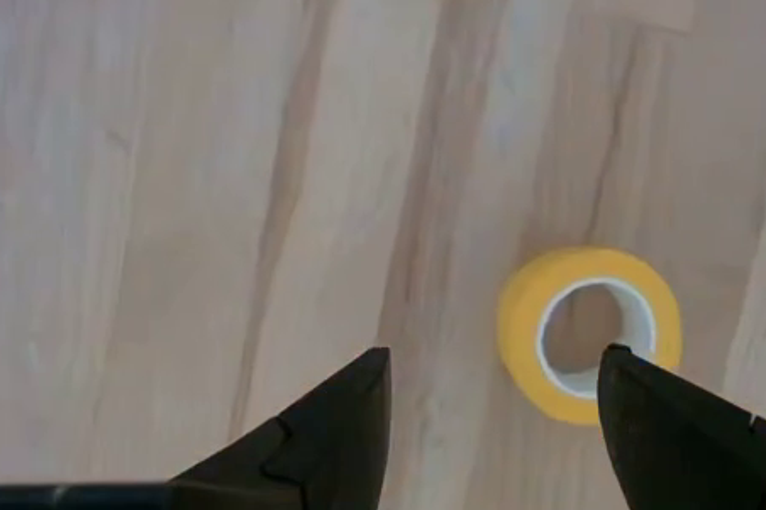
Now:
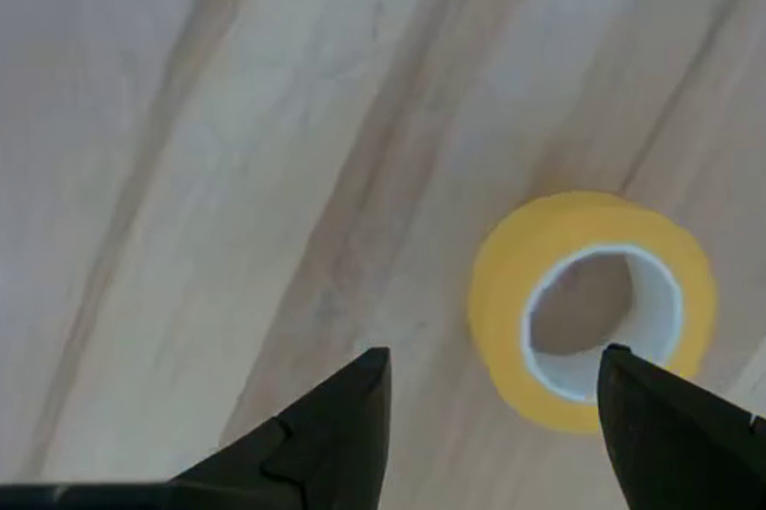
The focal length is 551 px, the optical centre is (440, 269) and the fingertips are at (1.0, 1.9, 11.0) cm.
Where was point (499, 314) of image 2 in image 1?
[519, 346]
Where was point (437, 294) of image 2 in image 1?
[476, 346]
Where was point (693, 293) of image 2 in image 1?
[658, 304]
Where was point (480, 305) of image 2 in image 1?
[504, 345]
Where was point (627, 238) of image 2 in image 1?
[600, 272]
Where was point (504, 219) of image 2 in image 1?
[508, 283]
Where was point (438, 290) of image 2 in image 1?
[476, 344]
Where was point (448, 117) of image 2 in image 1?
[452, 223]
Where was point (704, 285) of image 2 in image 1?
[665, 296]
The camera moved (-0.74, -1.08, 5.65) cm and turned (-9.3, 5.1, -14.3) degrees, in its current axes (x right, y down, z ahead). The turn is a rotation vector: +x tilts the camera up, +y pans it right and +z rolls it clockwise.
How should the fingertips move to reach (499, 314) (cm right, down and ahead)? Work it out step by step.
Match in image 1: (519, 346)
Lens distortion: small
Without the rotation = (519, 346) rotated by (9.3, -5.1, 14.3) degrees = (459, 267)
Parallax in y = 267 - 314 = -47 px
Pixels from centre = 267 - 269 = -2 px
Depth = (focal length * move down - pixels from centre * move ahead) / parallax = (551 * (-1.08) - (-2) * 5.65) / (-47) = (-595.08 - (-11.3)) / (-47) = -583.78 / (-47) = 12.4 cm
Right of the camera = (x - centre x) * depth / focal length = (499 - 440) * 12.4 / 551 = 1.3 cm
Down from the camera = (y - centre y) * depth / focal length = (314 - 269) * 12.4 / 551 = 1.0 cm
From the fingertips = (right, down, depth) - fingertips = (1.3, 1.0, 12.4) - (1.0, 1.9, 11.0) = (0.3, -0.9, 1.4) cm
Would closing now pinch that exact spot? no
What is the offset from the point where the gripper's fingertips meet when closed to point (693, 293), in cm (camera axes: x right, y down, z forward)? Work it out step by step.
Match in image 1: (658, 304)
Lens distortion: small
Without the rotation = (658, 304) rotated by (9.3, -5.1, 14.3) degrees = (599, 261)
Parallax in x = 599 - 693 = -94 px
Pixels from centre = 599 - 440 = 159 px
Depth = (focal length * move right - pixels from centre * move ahead) / parallax = (551 * (-0.74) - 159 * 5.65) / (-94) = (-407.74 - 898.35) / (-94) = -1306.09 / (-94) = 13.9 cm
Right of the camera = (x - centre x) * depth / focal length = (693 - 440) * 13.9 / 551 = 6.4 cm
Down from the camera = (y - centre y) * depth / focal length = (293 - 269) * 13.9 / 551 = 0.6 cm
From the fingertips = (right, down, depth) - fingertips = (6.4, 0.6, 13.9) - (1.0, 1.9, 11.0) = (5.4, -1.3, 2.9) cm
Would closing now pinch that exact spot? no
